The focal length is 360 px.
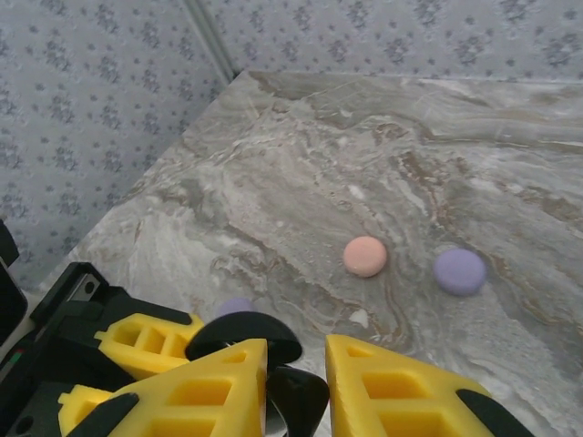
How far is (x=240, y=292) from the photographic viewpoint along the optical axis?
0.454 m

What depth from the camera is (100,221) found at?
65.9 cm

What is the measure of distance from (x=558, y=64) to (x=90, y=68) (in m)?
0.754

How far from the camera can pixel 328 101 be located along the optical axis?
640 mm

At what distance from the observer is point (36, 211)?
63.5cm

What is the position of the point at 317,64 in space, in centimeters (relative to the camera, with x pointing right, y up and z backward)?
(5.0, 31.4, -71.8)

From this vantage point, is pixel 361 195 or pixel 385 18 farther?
pixel 385 18

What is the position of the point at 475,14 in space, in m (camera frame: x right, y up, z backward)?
(0.254, 0.286, -0.491)

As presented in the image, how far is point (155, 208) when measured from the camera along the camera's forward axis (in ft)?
2.044

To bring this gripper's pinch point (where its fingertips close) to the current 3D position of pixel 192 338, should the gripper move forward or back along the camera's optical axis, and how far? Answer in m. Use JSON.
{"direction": "forward", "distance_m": 0.051}

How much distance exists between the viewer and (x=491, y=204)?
407mm

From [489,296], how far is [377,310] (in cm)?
11.0

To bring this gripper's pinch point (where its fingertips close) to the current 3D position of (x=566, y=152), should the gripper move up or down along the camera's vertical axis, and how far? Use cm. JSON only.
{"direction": "up", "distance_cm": 11.4}

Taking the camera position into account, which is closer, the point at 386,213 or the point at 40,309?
the point at 40,309

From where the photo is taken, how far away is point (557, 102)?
0.462 metres

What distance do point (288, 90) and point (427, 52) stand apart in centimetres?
26.6

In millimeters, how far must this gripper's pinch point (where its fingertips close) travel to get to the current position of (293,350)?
53

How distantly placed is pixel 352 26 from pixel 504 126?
307mm

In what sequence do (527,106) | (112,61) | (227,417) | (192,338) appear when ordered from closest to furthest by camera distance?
(227,417)
(192,338)
(527,106)
(112,61)

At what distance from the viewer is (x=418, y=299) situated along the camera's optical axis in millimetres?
371

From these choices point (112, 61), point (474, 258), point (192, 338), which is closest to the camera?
point (192, 338)

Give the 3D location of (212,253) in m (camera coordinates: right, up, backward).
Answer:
(-0.115, -0.050, -0.511)

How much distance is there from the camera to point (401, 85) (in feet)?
1.957

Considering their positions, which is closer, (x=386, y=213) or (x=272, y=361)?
(x=272, y=361)

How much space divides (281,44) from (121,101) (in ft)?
1.126

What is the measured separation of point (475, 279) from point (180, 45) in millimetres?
741

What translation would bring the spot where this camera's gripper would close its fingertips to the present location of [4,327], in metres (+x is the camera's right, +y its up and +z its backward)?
(-0.116, -0.008, -0.047)
